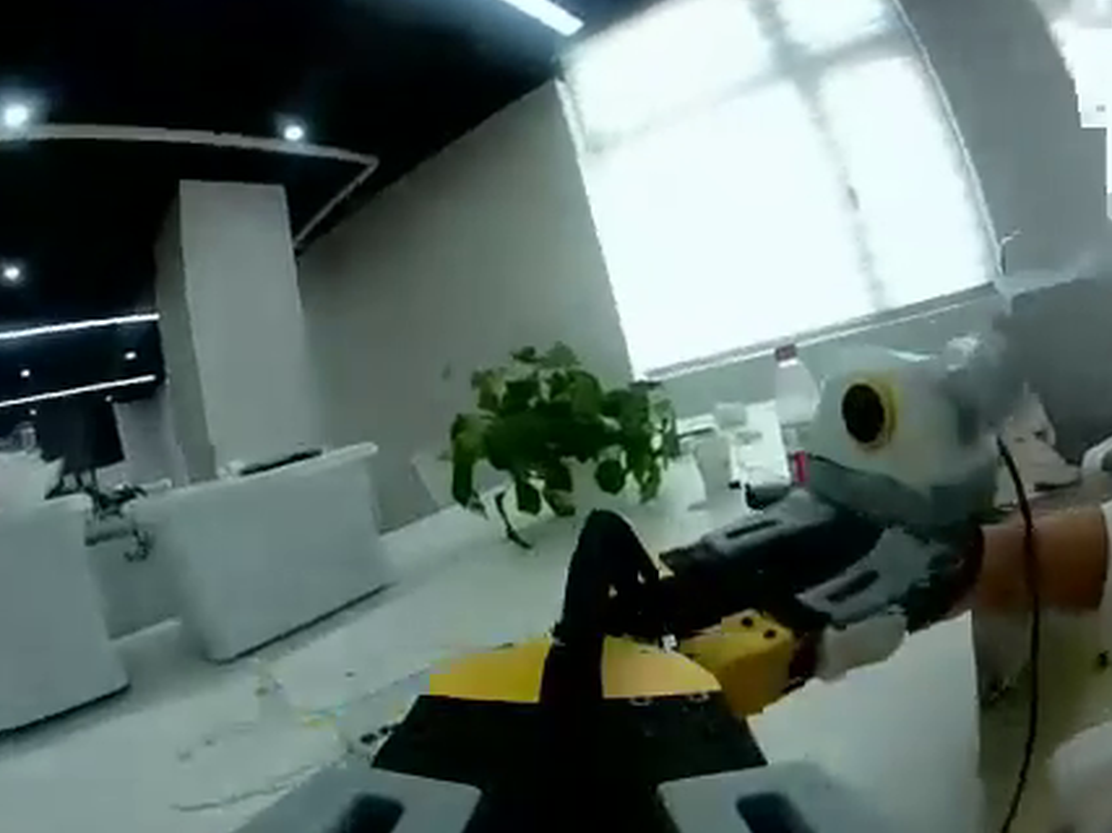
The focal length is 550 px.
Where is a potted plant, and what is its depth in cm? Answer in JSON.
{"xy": [556, 433], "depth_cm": 90.6}
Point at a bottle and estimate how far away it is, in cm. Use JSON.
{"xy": [785, 378], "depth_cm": 68.4}
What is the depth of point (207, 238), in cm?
253.2
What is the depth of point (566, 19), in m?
2.197
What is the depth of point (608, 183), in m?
2.763
